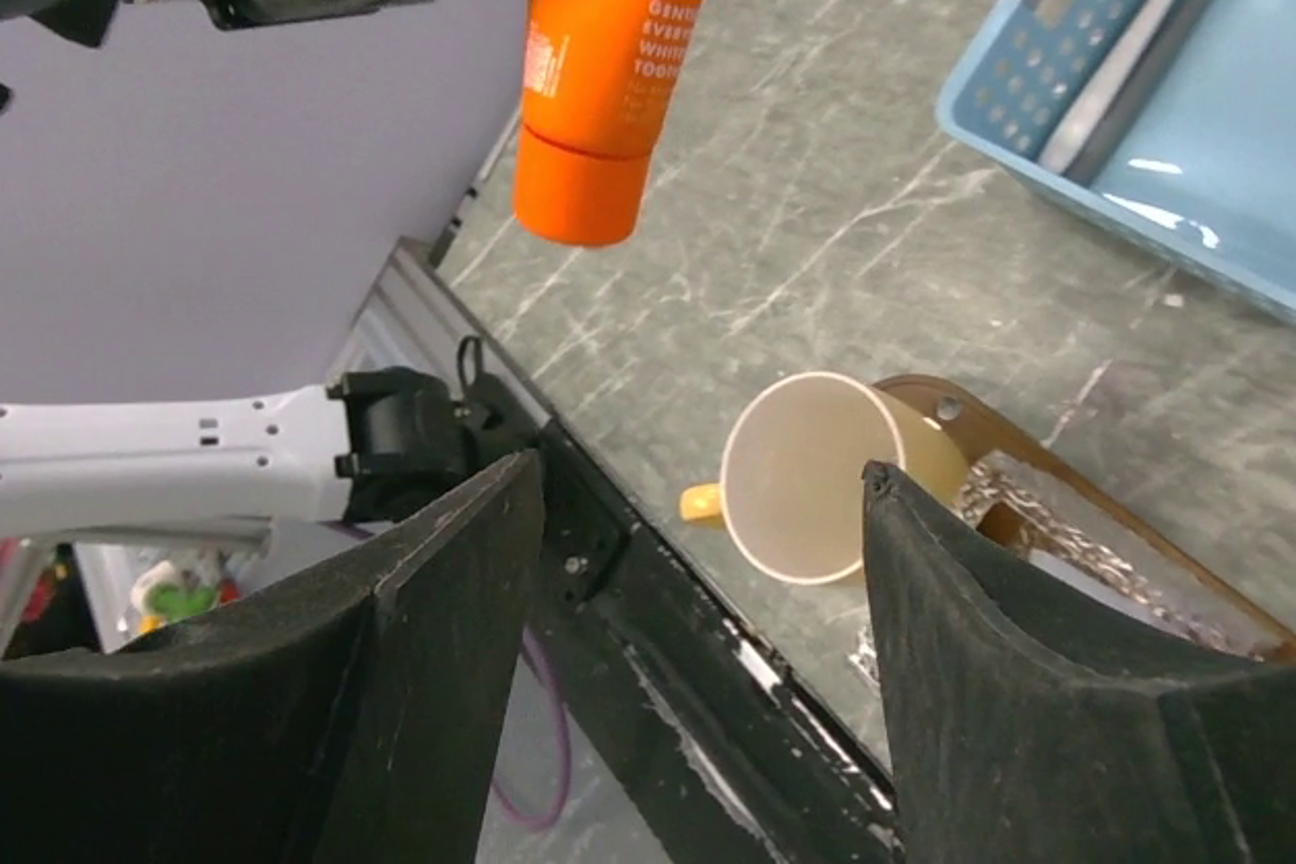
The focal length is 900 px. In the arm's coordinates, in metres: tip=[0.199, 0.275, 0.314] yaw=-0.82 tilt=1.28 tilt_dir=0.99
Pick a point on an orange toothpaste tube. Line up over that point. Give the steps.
Orange toothpaste tube: at (614, 5)
Going straight down, the gripper lands at: (1156, 590)
Gap right in the image ≈ -0.011 m
Gap up in the image ≈ 0.091 m
Image right, in the arm's axes = (cos(yaw), sin(yaw)) = (cos(-0.82), sin(-0.82)) = (0.682, -0.731)
Image up, in the arm's axes = (-sin(yaw), cos(yaw)) = (0.731, 0.682)
Move = gap right × image right + gap up × image up = -0.011 × (0.682, -0.731) + 0.091 × (0.731, 0.682) = (0.059, 0.070) m
Target = tip + move = (0.199, 0.275) + (0.059, 0.070) = (0.258, 0.345) m
Distance to move = √(0.059² + 0.070²) = 0.092 m
Lined up before the move (within 0.02 m)? 0.092 ≥ 0.02, so no
